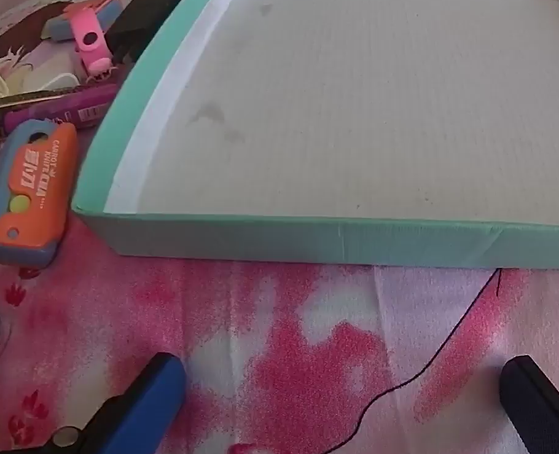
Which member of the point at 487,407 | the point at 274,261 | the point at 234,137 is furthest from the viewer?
the point at 234,137

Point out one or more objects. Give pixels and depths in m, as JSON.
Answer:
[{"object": "shallow teal box", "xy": [394, 238], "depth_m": 0.098}]

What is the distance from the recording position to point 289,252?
0.112 m

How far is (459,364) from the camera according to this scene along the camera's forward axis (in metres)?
0.096

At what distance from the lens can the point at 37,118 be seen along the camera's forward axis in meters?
0.157

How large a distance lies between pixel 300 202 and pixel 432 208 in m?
0.046

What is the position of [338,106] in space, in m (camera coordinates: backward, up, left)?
(-0.152, 0.051, -0.023)

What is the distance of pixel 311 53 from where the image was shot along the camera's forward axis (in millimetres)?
174

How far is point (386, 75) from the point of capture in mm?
158

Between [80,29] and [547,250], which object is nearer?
[547,250]

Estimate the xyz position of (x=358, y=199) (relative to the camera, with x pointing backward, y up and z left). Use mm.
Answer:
(-128, 9, -27)

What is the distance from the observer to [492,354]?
0.313 feet

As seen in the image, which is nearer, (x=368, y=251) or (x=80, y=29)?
(x=368, y=251)

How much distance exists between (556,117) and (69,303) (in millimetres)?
222

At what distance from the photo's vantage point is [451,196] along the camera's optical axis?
0.123 meters

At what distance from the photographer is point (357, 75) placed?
0.527 feet

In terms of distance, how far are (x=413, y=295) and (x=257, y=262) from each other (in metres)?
0.050

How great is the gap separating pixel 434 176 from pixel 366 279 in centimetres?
4.8
